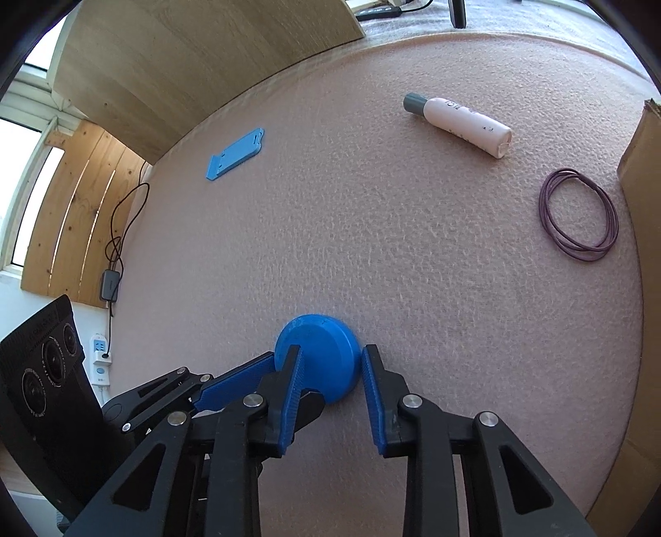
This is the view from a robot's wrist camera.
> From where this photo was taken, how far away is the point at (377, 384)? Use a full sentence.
Along the camera's viewing axis, the point at (377, 384) is 88 millimetres out.
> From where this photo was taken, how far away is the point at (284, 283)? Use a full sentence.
Along the camera's viewing axis, the point at (284, 283) is 164 millimetres out.
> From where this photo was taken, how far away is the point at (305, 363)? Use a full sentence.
Along the camera's viewing axis, the point at (305, 363) is 128 millimetres out.
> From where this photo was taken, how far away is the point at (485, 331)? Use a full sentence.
Along the camera's viewing axis, the point at (485, 331) is 101 millimetres out.
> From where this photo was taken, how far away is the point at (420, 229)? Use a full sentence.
Along the camera's viewing axis, the point at (420, 229) is 126 millimetres out.
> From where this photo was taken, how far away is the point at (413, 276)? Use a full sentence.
Along the camera's viewing axis, the point at (413, 276) is 124 millimetres out.
